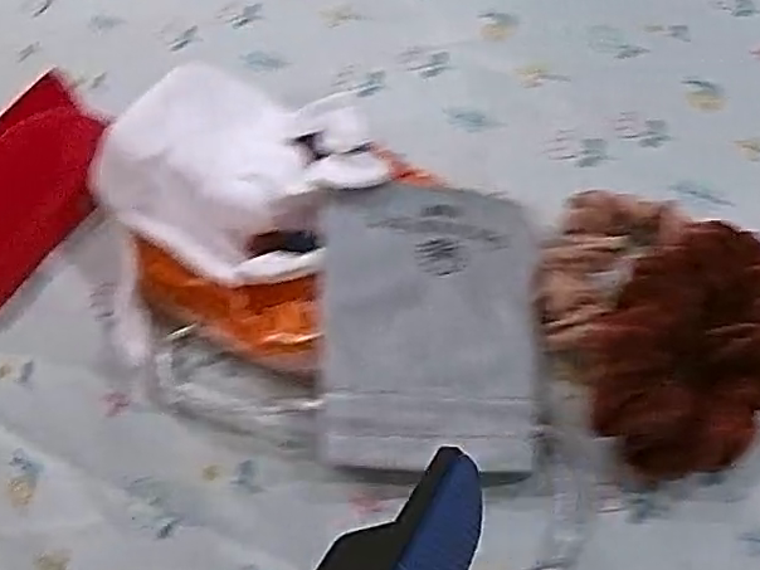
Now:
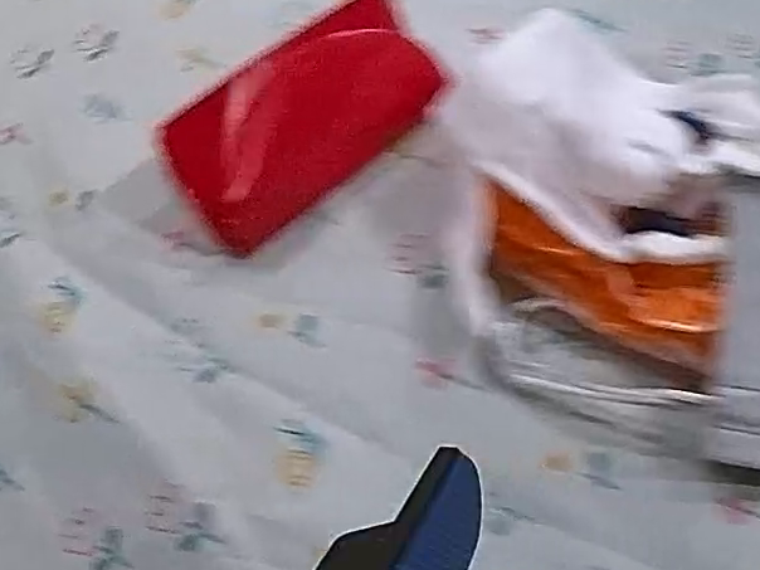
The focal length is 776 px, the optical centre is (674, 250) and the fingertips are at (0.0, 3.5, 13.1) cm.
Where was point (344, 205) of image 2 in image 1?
[57, 264]
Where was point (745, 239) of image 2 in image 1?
[338, 250]
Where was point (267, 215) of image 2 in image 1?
out of view
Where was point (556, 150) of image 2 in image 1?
[180, 193]
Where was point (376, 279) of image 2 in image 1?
[78, 325]
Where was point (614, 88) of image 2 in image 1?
[244, 126]
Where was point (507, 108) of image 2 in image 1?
[135, 164]
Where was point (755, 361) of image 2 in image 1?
[357, 365]
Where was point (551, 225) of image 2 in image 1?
[180, 261]
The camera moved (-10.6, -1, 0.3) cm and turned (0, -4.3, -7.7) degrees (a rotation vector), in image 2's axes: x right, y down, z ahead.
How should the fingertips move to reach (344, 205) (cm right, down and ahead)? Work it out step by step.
Match in image 1: (57, 264)
Lens distortion: too large to triangulate
Depth by eye ≈ 23.6 cm
Right of the camera ≈ -10.7 cm
Down from the camera ≈ -1.4 cm
Offset = (right, down, depth) - fingertips = (-10.7, -1.4, 23.6) - (0.0, 3.5, 13.1) = (-10.7, -4.9, 10.5) cm
Would closing now pinch that exact spot? no
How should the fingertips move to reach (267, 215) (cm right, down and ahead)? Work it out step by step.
Match in image 1: out of view, so can't triangulate
Depth by eye ≈ 21.5 cm
Right of the camera ≈ -12.5 cm
Down from the camera ≈ -1.1 cm
Offset = (right, down, depth) - fingertips = (-12.5, -1.1, 21.5) - (0.0, 3.5, 13.1) = (-12.5, -4.6, 8.4) cm
Would closing now pinch that exact spot? no
